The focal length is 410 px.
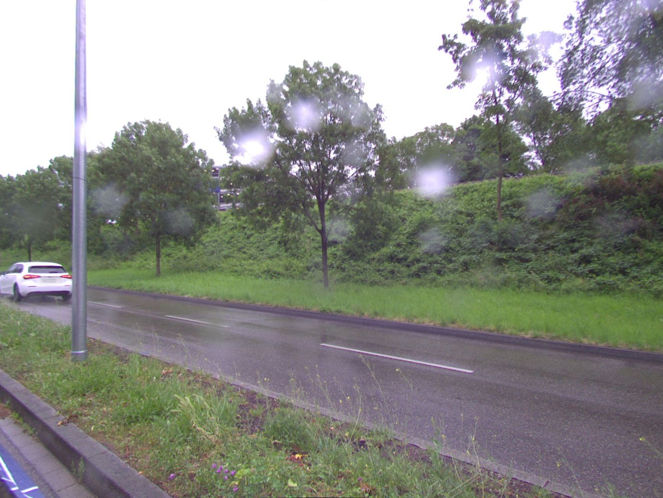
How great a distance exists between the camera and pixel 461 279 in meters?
16.8

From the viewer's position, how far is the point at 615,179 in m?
20.0

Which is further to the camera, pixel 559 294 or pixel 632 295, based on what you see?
pixel 559 294

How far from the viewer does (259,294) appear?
16091mm

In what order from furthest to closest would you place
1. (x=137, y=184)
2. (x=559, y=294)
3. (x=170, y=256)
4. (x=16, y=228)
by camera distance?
(x=16, y=228) → (x=170, y=256) → (x=137, y=184) → (x=559, y=294)

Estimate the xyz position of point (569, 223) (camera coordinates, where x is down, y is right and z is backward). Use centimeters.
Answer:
(-108, 1014, -1783)

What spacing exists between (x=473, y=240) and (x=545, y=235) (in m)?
3.10

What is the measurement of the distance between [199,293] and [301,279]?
238 inches

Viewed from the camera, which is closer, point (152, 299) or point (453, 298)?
point (453, 298)

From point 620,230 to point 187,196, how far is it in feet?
81.5

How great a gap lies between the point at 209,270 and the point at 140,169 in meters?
7.40

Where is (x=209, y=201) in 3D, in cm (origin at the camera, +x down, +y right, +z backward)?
(-328, -860, -2892)

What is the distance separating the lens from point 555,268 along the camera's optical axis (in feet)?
50.7

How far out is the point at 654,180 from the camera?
59.9ft

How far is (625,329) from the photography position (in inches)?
324

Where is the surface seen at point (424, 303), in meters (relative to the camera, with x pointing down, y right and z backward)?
(1.62, 2.83, -12.69)

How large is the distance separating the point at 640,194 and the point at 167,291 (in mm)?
20418

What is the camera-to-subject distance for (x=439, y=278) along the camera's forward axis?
17349 mm

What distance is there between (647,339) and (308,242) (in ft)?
60.5

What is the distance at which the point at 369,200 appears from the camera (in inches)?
698

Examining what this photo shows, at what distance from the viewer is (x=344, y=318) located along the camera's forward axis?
1139cm

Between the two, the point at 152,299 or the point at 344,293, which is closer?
the point at 344,293

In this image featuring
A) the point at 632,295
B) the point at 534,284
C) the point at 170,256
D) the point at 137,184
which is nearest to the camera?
the point at 632,295
